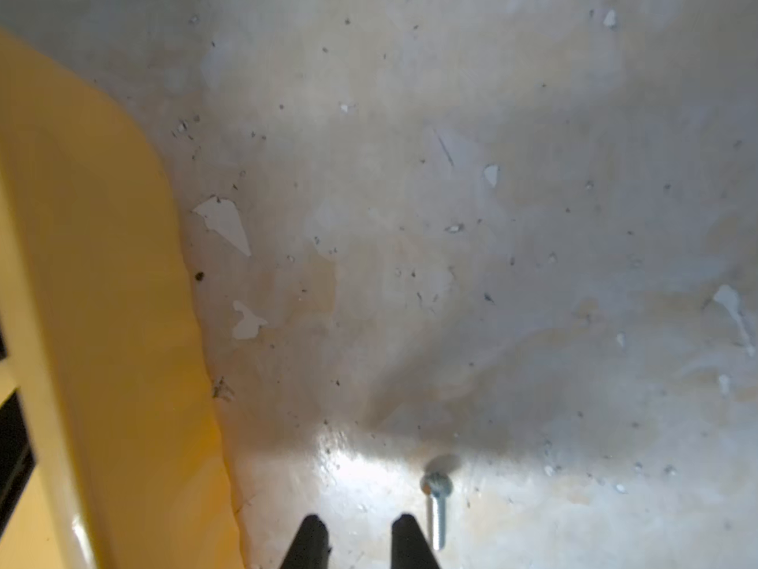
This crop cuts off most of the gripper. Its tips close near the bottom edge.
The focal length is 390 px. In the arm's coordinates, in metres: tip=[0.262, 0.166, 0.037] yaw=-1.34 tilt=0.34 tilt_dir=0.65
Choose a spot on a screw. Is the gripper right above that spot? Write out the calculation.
Screw: at (436, 480)
Going straight down, the gripper lands at: (351, 474)
Offset right in the image ≈ 0.027 m
Offset up in the image ≈ 0.001 m
Image right, in the arm's axes = (cos(yaw), sin(yaw)) = (cos(-1.34), sin(-1.34)) = (0.229, -0.973)
Image up, in the arm's axes = (-sin(yaw), cos(yaw)) = (0.973, 0.229)
Move = offset right * image right + offset up * image up = 0.027 * (0.229, -0.973) + 0.001 * (0.973, 0.229) = (0.007, -0.026) m
New position = tip + move = (0.262, 0.166) + (0.007, -0.026) = (0.269, 0.140) m
Distance to move = sqrt(0.007^2 + (-0.026)^2) = 0.027 m
Lined up (within 0.02 m)? 0.027 >= 0.02, so no
